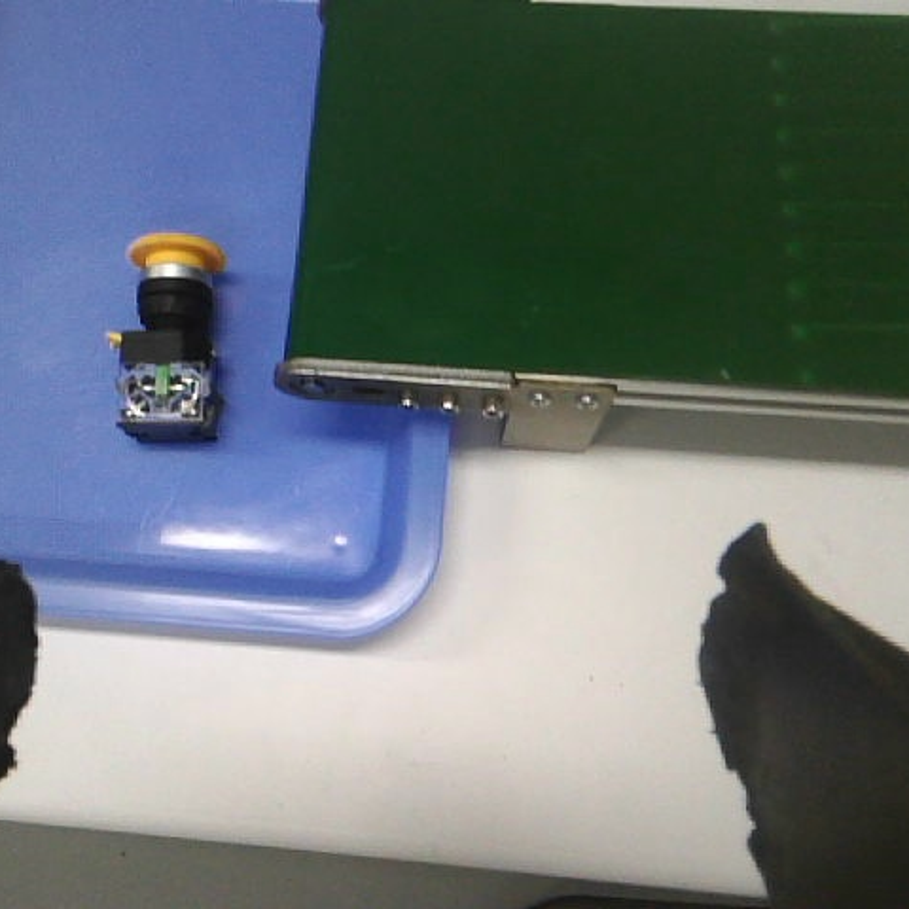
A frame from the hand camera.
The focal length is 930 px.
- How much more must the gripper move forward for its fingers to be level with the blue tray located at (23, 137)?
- Still 329 mm.
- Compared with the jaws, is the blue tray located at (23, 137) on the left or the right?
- I'd say left.
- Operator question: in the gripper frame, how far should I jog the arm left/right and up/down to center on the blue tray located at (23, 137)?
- You'd move 151 mm left and 42 mm up.
